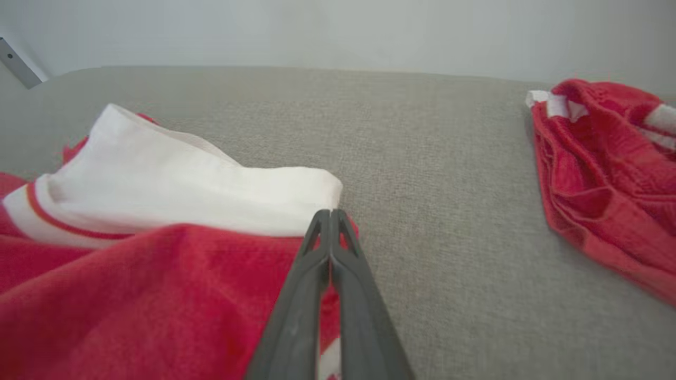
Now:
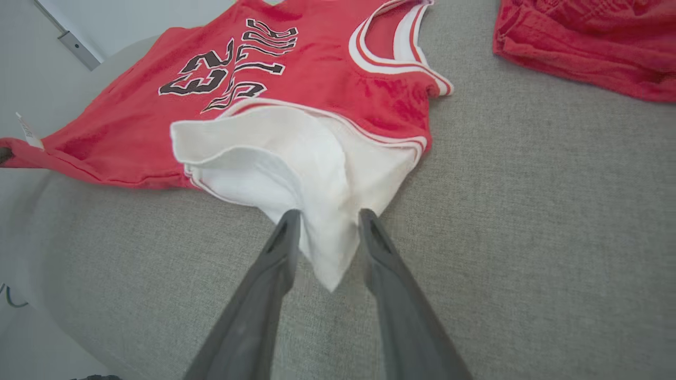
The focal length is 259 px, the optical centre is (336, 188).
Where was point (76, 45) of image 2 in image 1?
[9, 55]
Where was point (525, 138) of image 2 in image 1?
out of view
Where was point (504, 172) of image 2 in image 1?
out of view
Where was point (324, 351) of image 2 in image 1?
out of view
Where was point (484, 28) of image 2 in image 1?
[524, 172]
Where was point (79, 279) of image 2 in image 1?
out of view
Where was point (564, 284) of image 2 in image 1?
out of view
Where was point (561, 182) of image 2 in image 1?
out of view
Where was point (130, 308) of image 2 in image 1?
out of view
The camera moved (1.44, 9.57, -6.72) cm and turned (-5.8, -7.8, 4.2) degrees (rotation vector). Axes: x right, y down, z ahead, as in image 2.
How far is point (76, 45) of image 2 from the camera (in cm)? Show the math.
Same point in image 1: (9, 55)
Lens distortion: too large to triangulate
Depth by eye ≈ 78.2 cm
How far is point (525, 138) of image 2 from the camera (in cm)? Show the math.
Same point in image 1: out of view, so can't triangulate
Depth by eye ≈ 14.2 cm
